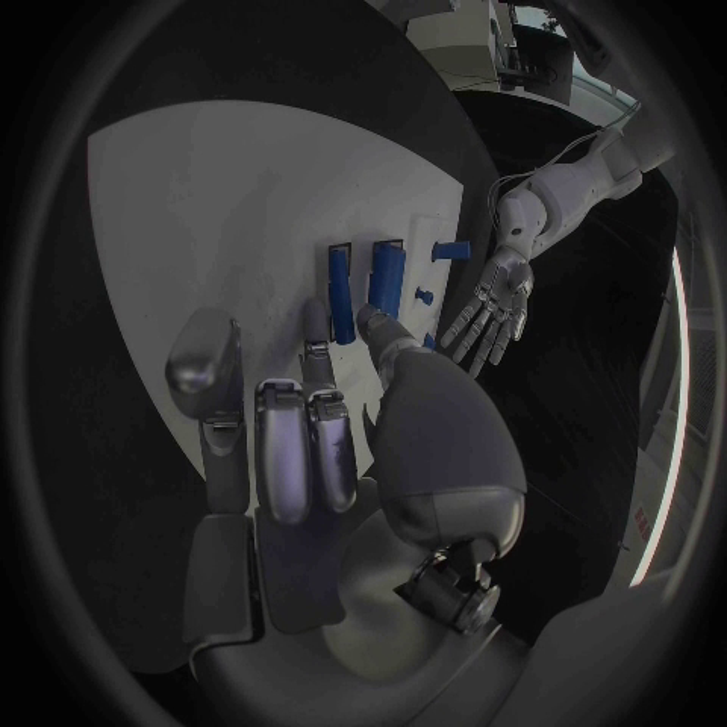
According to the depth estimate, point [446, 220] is 262 mm from the camera.
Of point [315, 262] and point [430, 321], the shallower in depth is point [315, 262].
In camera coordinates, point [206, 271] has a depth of 86 mm.
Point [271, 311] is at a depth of 125 mm.
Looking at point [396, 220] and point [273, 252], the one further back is point [396, 220].
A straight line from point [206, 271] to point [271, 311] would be 47 mm long.
